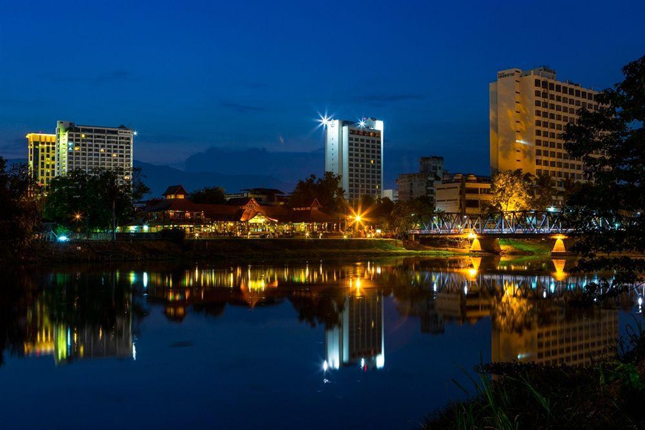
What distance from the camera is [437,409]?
598 inches

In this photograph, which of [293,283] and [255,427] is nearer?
[255,427]

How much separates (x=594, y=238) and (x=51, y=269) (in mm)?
53605

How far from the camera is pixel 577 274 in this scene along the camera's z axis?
57.9m

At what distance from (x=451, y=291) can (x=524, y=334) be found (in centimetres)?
1767

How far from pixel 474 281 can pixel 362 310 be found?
20.4 m

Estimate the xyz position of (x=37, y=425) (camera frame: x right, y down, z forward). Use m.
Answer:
(-6.43, 4.74, 14.90)

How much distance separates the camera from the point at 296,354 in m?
22.9

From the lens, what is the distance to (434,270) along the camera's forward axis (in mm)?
65375

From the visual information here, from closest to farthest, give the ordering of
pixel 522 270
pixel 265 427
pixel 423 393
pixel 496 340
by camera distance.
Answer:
pixel 265 427
pixel 423 393
pixel 496 340
pixel 522 270

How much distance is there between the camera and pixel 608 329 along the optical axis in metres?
26.6

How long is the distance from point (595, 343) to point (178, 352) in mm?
14654

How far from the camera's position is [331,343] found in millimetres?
24734

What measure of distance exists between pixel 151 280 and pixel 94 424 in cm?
3604

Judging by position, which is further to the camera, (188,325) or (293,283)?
(293,283)

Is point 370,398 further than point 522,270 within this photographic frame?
No

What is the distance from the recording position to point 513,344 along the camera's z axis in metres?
24.3

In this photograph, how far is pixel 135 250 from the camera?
73500mm

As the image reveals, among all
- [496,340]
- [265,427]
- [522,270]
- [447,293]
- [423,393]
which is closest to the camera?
[265,427]

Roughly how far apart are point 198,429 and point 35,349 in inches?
425

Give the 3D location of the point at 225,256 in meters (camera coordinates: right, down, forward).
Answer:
(-11.42, 4.86, 77.75)

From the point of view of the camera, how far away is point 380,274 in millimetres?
59531

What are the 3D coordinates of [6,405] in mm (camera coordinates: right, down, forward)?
(-7770, 4673, 16234)
